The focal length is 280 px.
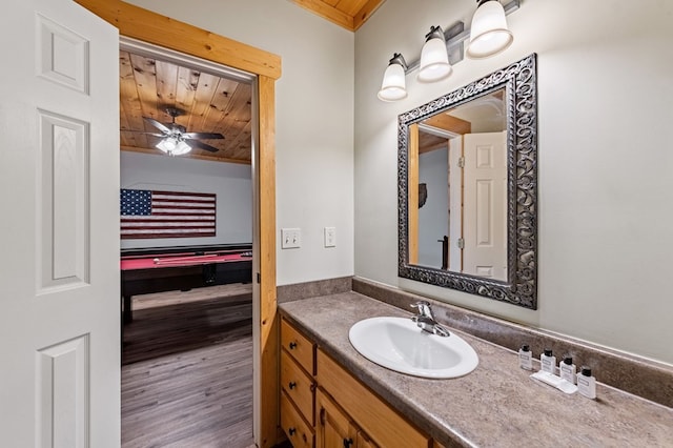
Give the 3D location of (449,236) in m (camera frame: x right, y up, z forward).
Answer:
(0.54, -0.06, 1.31)

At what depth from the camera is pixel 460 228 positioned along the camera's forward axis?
4.14 ft

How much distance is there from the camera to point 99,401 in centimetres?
113

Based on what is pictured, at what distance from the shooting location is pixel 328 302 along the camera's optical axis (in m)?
1.62

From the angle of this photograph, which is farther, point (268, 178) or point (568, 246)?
point (268, 178)

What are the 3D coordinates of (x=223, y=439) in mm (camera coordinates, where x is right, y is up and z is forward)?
(-673, -1281, 1641)

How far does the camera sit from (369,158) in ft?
5.81

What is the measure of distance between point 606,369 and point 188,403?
2.32 meters

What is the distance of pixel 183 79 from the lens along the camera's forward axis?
2344 millimetres

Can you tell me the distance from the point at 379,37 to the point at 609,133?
53.5 inches

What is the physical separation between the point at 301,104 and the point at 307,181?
1.54ft

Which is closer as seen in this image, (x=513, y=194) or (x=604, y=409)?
(x=604, y=409)

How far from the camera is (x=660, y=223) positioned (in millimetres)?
733

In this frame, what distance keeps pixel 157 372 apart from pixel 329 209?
207cm

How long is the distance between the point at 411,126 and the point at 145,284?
278 cm

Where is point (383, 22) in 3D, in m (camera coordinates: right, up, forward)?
(0.28, 1.22, 1.66)

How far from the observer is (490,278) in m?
1.12

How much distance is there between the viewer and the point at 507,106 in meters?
1.05

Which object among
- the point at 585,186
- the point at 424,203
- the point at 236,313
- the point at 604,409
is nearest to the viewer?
the point at 604,409

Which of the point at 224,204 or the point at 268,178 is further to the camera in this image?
the point at 224,204

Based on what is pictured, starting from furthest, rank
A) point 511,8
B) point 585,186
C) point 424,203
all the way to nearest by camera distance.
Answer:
point 424,203 → point 511,8 → point 585,186

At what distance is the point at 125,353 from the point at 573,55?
3.73m

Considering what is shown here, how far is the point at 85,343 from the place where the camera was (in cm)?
108
